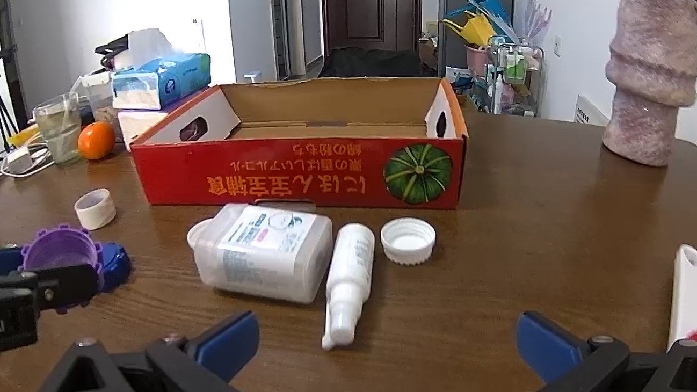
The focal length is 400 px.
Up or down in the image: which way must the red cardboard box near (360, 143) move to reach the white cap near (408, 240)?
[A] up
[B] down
[B]

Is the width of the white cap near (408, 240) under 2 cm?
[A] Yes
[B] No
[B]

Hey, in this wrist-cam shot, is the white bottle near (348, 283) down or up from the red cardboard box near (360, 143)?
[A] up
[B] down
[B]

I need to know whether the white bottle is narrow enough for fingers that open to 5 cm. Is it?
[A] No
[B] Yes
[B]

